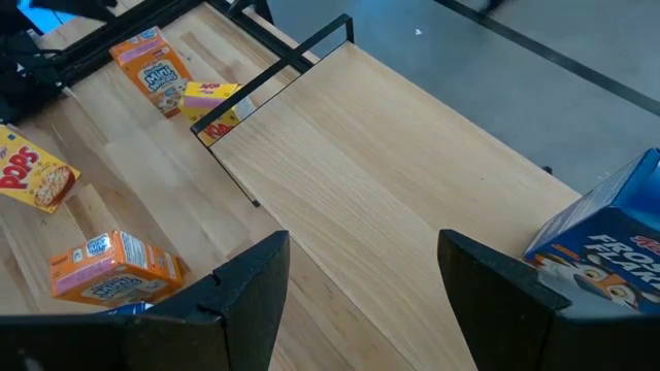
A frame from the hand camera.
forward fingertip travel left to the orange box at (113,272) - 18.0 cm.
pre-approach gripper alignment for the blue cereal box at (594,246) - 12.7 cm to the right; 3.7 cm down.
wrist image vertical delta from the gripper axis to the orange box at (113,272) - 13.9 cm down.
